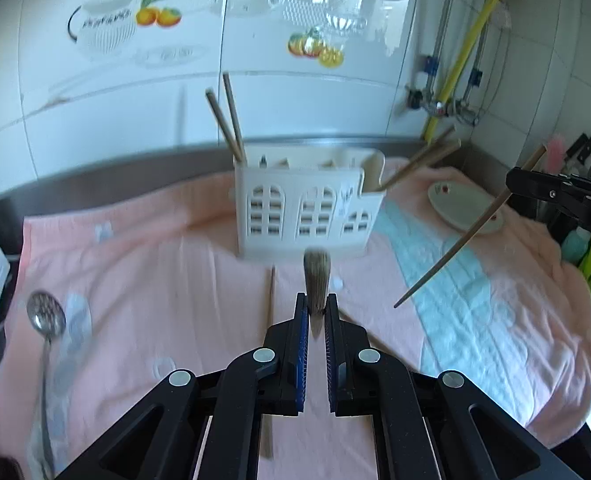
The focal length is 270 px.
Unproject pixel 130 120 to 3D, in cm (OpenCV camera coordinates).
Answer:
(-24.3, -16.9, 31.4)

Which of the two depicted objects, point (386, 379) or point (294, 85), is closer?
point (386, 379)

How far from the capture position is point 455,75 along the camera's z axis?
418 millimetres

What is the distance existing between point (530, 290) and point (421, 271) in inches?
9.23

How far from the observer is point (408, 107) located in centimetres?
47.8

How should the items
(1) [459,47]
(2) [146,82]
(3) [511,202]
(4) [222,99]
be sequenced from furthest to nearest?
(3) [511,202] → (1) [459,47] → (4) [222,99] → (2) [146,82]

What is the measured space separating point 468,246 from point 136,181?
22.90 inches

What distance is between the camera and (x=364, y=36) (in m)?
0.35

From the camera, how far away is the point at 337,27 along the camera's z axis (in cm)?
32.9

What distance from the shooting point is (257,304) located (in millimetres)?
317

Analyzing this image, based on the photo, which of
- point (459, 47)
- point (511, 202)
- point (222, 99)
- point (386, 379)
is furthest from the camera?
point (511, 202)

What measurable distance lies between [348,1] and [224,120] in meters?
0.31

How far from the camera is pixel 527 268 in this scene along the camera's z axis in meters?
0.39

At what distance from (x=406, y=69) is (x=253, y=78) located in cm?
29.4

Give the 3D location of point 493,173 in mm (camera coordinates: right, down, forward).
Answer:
(509, -170, 551)

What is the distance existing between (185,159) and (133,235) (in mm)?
138

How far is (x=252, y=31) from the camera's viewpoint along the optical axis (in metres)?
0.30

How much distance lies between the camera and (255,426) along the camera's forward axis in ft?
0.17

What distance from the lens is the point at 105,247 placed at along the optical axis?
0.34 meters

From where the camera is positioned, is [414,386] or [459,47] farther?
[459,47]

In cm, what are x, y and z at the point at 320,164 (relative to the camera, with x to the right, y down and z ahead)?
(3.2, -10.0, 35.2)

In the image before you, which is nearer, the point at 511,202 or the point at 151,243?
the point at 151,243

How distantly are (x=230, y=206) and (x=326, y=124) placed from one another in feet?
0.71
